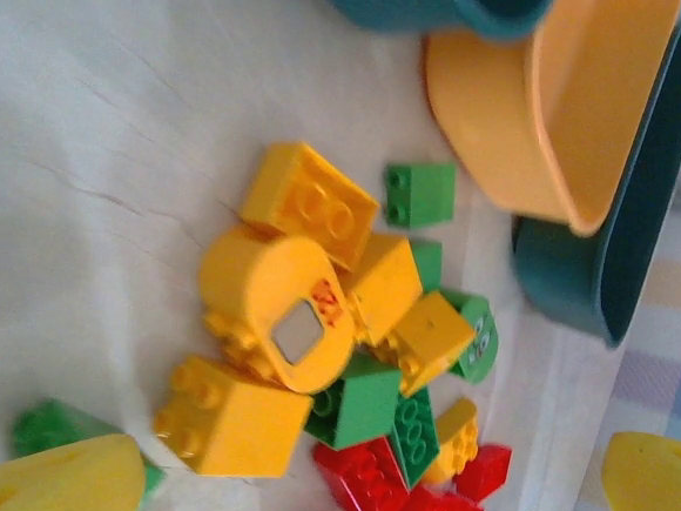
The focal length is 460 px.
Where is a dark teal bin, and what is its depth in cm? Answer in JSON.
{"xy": [493, 18], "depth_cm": 14.8}
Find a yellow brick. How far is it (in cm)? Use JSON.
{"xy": [299, 196], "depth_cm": 16.5}
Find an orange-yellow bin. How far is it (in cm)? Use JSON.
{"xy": [513, 128], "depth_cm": 20.7}
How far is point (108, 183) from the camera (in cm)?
13.7
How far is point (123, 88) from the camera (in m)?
0.135
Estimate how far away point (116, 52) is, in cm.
13.2
